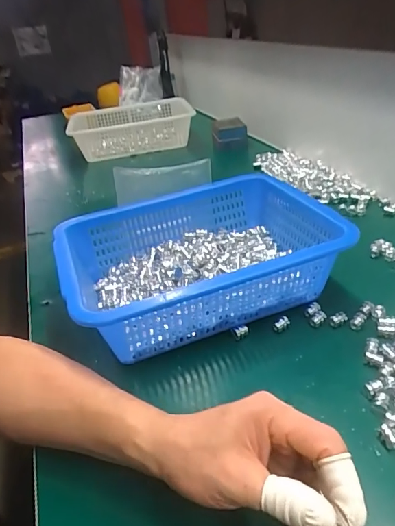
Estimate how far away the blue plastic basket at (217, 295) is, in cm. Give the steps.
Edges: (70, 316), (352, 222)
Physical span ~ 35.1 cm
Span in pixels = sqrt((352 - 70)**2 + (316 - 222)**2) = 297 px
Focal length ~ 420 px
Depth = focal length * physical span / span in pixels = 420 * 35.1 / 297 = 49.6 cm
